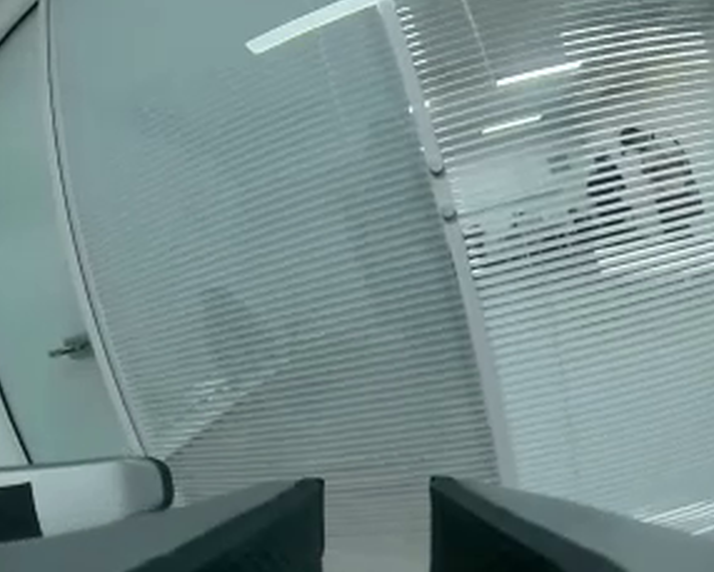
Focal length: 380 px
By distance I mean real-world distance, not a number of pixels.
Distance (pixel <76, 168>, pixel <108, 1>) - 66 centimeters
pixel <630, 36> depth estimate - 75 centimeters
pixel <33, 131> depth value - 126 centimeters
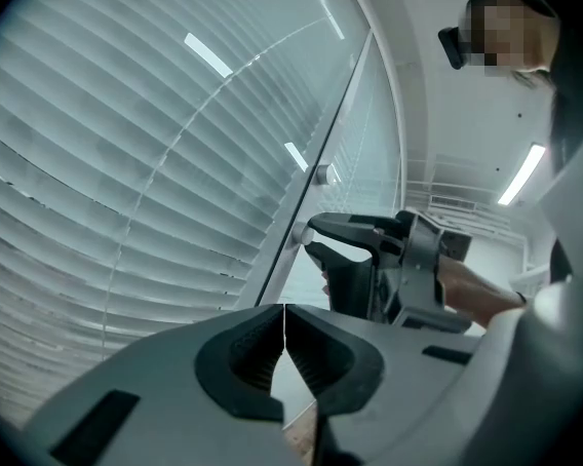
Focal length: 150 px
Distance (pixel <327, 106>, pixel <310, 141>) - 11 centimeters
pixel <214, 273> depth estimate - 16 centimeters
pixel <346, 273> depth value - 17 centimeters
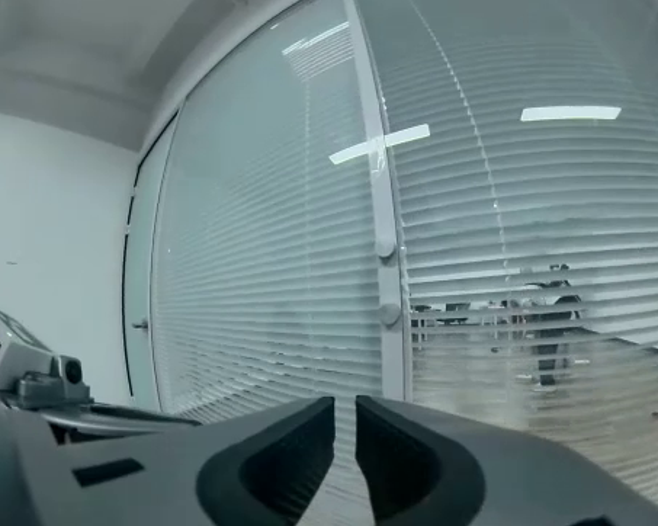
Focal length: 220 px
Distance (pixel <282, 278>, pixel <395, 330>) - 29 centimeters
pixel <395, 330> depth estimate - 36 centimeters
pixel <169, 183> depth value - 110 centimeters
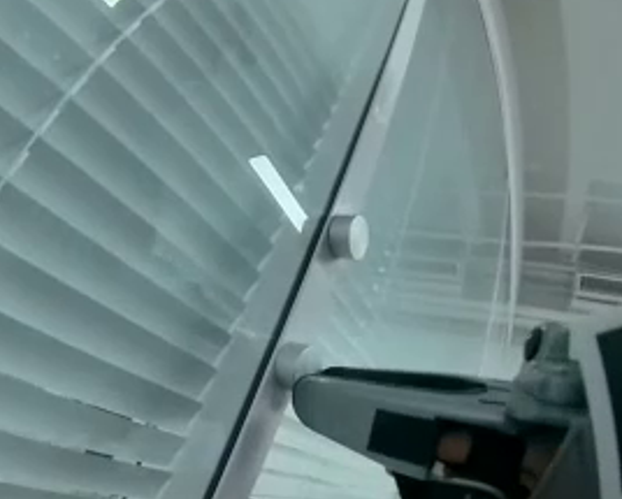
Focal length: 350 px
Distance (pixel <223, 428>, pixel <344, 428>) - 9 centimeters
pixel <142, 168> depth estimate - 16 centimeters
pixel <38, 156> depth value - 12 centimeters
